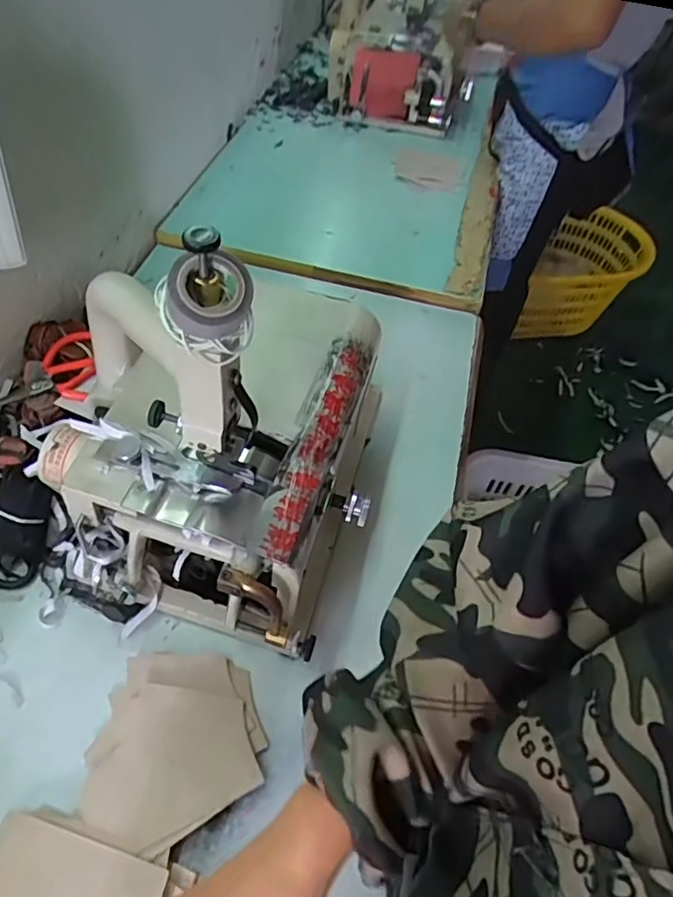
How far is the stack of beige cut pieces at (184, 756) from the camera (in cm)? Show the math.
Edges: (158, 653), (158, 858)
Actual size ~ 17.4 cm
Size in the image = 858 - 653 = 205 px
Focal length ~ 590 px
Depth = focal length * actual size / size in the image = 590 * 17.4 / 205 = 50.1 cm
